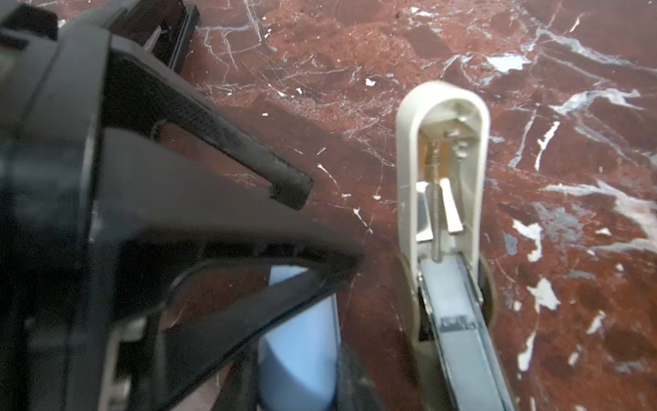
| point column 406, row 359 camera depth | 5 inches |
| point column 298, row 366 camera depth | 4 inches |
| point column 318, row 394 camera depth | 4 inches |
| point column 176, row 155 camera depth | 2 inches |
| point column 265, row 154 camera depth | 4 inches |
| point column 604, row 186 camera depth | 6 inches |
